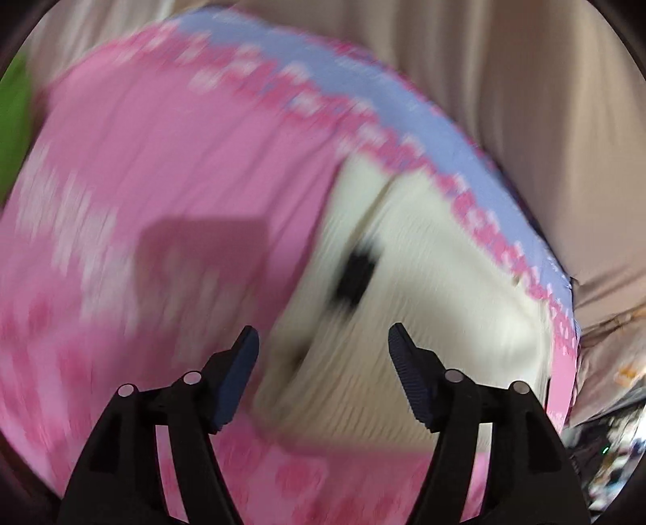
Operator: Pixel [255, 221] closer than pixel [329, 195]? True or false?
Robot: true
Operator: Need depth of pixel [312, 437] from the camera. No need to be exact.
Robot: roughly 145 millimeters
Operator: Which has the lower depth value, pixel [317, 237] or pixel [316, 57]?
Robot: pixel [317, 237]
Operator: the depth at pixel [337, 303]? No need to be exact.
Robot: roughly 181 millimeters
